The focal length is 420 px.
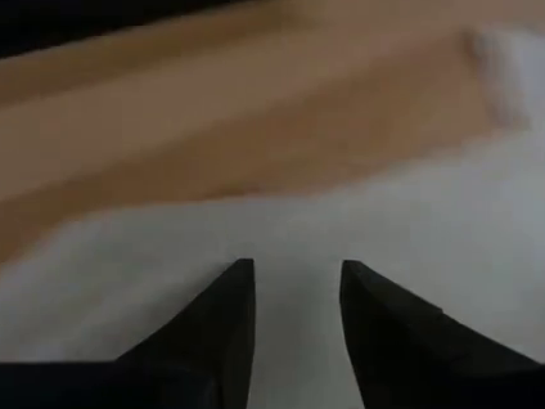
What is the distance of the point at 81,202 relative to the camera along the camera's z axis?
4.40 inches

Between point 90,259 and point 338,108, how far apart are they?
0.095 metres

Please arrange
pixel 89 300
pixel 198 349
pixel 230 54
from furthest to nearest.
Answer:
pixel 230 54, pixel 89 300, pixel 198 349

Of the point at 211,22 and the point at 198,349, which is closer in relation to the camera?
the point at 198,349

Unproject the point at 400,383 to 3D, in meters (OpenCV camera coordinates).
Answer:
(0.022, 0.031, 0.071)

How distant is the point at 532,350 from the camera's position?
0.451 feet

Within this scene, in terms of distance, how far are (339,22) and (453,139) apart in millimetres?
63

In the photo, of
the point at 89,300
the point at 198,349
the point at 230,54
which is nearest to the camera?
the point at 198,349

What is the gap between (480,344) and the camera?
0.065 m

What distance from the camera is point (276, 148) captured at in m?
0.136

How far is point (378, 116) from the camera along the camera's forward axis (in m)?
0.153

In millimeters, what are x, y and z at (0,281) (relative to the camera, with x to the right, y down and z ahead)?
(-66, 19, 100)

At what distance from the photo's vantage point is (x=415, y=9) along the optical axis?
18.0cm

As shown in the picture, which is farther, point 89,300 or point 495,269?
point 495,269

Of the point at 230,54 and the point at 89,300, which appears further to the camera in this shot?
the point at 230,54

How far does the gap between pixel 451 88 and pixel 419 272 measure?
8.1cm

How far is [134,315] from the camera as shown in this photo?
10.6cm

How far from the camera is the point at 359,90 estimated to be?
155mm

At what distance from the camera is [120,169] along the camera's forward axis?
118 millimetres

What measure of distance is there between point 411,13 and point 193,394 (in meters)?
0.181

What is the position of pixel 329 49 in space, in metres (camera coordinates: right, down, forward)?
(0.021, -0.058, 0.157)

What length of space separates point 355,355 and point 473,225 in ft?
0.266
